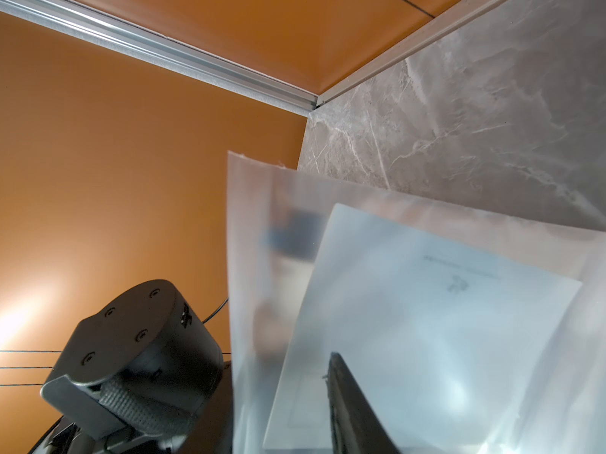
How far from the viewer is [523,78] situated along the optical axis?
0.637ft

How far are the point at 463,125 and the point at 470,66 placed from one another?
0.05m

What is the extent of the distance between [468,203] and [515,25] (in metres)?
0.13

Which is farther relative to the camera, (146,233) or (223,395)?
(146,233)

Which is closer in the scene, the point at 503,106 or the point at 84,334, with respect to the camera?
the point at 84,334

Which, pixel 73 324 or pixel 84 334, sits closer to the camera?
pixel 84 334

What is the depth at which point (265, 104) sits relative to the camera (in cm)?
58.9

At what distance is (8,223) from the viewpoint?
1.475ft

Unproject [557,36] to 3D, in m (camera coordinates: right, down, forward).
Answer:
(0.170, -0.119, 0.180)

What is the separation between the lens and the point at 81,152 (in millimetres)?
474

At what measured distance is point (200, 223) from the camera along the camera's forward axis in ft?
1.89

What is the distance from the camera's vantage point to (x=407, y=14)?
314mm

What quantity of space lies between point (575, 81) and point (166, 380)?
0.28 metres

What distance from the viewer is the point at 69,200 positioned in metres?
0.48

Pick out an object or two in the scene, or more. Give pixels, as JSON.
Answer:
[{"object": "clear sleeve", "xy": [403, 235]}]

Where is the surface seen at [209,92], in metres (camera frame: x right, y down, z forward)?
(-0.208, -0.277, 0.542)

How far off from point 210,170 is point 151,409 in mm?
508

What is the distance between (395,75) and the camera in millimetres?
325
